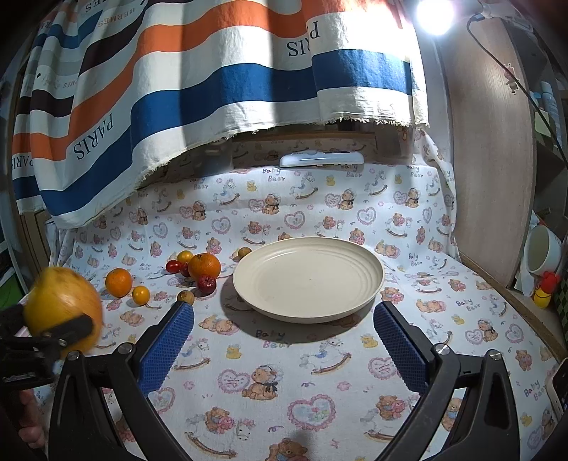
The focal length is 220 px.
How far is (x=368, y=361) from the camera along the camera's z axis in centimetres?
16.3

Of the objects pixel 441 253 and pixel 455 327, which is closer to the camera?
pixel 455 327

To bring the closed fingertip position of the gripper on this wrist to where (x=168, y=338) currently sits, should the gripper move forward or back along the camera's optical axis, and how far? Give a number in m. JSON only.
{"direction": "back", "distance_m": 0.053}

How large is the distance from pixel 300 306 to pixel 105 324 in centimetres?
27.1

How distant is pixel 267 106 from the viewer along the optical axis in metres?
0.296

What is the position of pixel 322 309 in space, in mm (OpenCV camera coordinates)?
(43, 79, 234)

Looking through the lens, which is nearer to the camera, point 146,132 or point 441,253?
point 146,132

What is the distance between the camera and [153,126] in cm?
22.9

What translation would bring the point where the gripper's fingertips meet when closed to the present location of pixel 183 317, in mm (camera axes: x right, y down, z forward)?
(-50, 2, -37)

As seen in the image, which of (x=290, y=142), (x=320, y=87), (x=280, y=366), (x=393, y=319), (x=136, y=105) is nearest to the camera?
(x=393, y=319)

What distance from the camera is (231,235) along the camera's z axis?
1.278 ft

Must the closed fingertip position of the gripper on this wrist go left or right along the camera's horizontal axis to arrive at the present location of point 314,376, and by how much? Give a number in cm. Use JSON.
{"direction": "right", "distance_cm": 2.4}

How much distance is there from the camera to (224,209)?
1.221 ft

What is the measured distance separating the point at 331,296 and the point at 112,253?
1.554ft

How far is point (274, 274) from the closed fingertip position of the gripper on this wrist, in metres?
0.177

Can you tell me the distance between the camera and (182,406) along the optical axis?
0.413 feet

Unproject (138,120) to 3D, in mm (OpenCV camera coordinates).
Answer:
(-203, -165, 220)

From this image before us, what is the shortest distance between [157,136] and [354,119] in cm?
27.7

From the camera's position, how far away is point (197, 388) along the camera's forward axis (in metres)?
0.146

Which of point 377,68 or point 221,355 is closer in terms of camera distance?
point 221,355

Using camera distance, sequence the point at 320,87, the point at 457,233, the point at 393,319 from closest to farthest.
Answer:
1. the point at 393,319
2. the point at 320,87
3. the point at 457,233

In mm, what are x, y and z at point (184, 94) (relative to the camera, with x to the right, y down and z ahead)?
(-159, -230, 264)

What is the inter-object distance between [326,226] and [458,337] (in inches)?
11.12

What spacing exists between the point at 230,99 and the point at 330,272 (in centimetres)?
28.3

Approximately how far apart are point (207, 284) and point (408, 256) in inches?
13.39

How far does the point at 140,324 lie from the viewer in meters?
0.218

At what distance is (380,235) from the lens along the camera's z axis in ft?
1.219
